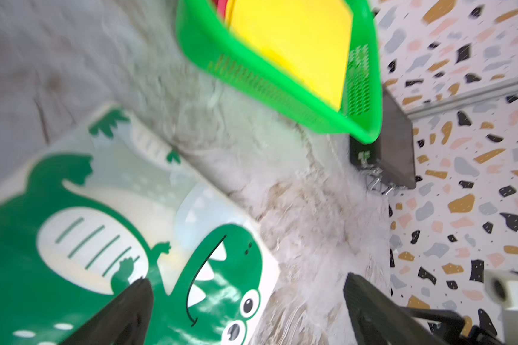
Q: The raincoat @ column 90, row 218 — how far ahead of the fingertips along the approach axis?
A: roughly 4.5 cm
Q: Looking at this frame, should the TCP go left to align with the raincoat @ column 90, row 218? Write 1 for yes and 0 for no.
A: 1
